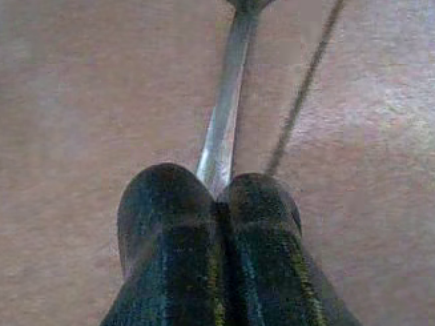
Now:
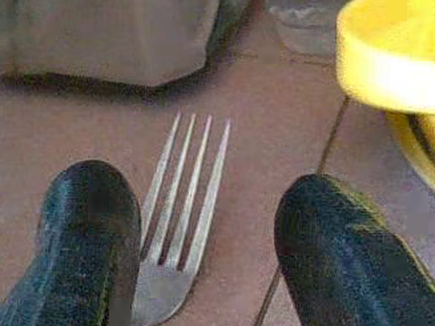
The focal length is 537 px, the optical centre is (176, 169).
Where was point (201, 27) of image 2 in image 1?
out of view
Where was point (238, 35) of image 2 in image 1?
out of view
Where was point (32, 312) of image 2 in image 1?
on the gripper
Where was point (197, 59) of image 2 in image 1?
out of view
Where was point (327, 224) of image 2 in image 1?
on the gripper
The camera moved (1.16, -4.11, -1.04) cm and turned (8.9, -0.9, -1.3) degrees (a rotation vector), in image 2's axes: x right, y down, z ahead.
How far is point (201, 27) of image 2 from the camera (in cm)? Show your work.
In image 1: out of view, so can't triangulate
Depth by eye ≈ 21.3 cm
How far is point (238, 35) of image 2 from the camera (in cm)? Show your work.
In image 1: out of view, so can't triangulate
Depth by eye ≈ 25.2 cm
